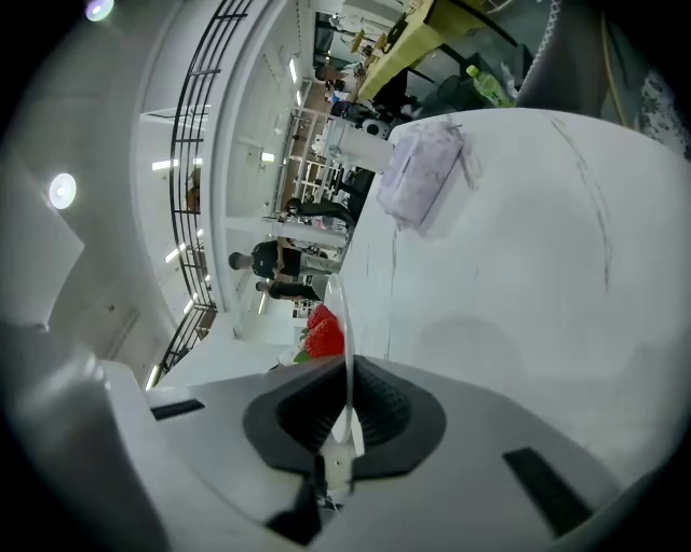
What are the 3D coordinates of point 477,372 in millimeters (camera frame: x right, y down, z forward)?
(135, 102, 130)

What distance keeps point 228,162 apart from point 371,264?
3054 millimetres

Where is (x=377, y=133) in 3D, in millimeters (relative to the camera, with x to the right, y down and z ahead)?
(413, -2104, 1938)

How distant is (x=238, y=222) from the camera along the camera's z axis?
8.145 ft

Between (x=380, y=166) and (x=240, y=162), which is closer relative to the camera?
(x=380, y=166)

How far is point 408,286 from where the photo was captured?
0.875 ft

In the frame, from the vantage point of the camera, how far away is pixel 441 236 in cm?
21.1

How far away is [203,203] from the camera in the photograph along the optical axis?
2070 millimetres

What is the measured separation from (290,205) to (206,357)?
200.5 centimetres

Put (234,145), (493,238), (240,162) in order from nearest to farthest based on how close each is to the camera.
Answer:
(493,238) < (234,145) < (240,162)

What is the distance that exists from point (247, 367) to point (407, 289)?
2.072 meters

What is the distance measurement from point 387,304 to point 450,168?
26.3 centimetres

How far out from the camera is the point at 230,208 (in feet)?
8.126

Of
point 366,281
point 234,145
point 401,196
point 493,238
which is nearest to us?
point 493,238

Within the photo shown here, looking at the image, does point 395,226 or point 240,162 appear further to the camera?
point 240,162

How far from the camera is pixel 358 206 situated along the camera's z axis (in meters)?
1.515

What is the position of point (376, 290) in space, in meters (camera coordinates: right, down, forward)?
(0.062, 0.035, 0.371)

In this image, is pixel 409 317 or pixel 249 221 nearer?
pixel 409 317

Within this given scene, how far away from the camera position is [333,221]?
311.9 cm

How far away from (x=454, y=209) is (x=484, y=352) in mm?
180

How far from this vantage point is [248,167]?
9.051 ft

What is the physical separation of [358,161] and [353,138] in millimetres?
52

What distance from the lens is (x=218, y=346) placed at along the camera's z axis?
1.621 metres
